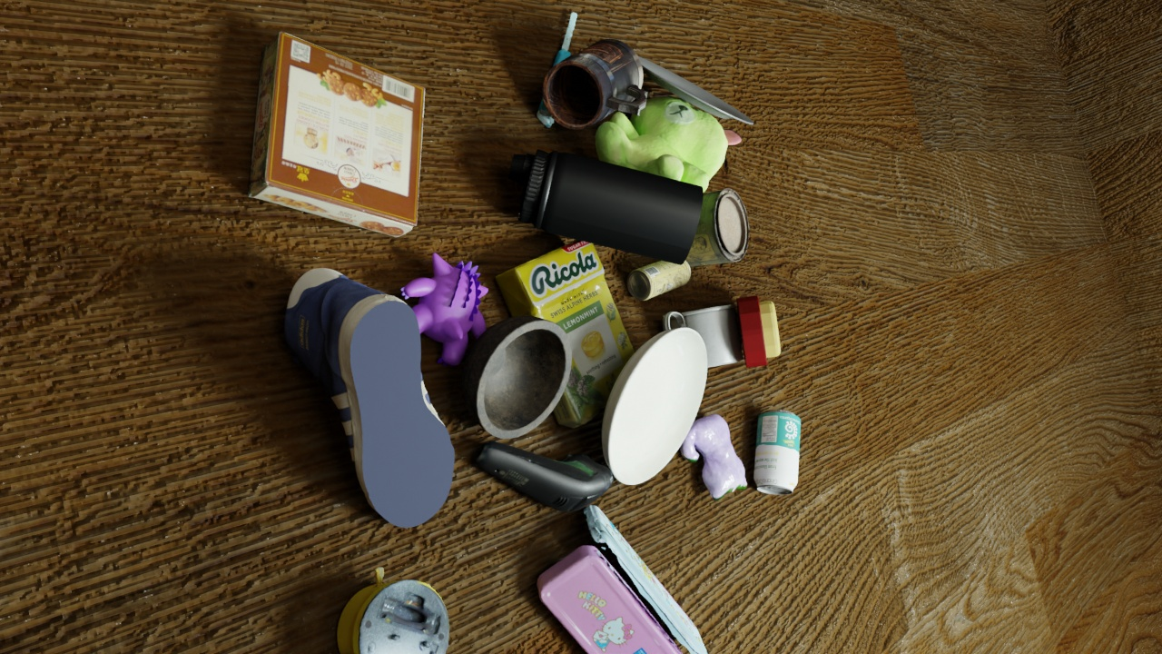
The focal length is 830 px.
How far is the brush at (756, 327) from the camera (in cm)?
102.7
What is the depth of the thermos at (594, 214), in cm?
87.7
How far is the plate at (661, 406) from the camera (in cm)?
91.0
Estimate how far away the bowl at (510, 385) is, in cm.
80.3
